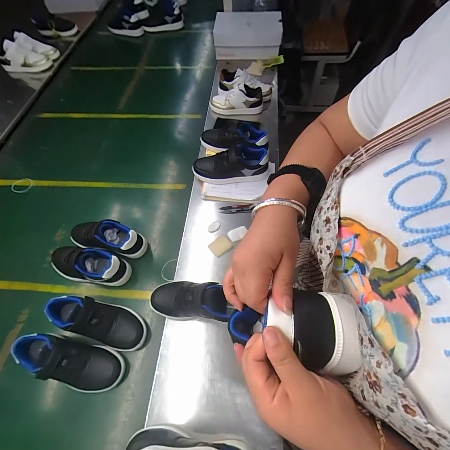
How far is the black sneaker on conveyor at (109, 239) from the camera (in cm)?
64.9
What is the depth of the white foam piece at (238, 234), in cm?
64.6
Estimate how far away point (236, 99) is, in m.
0.821
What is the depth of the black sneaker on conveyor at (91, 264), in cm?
61.5
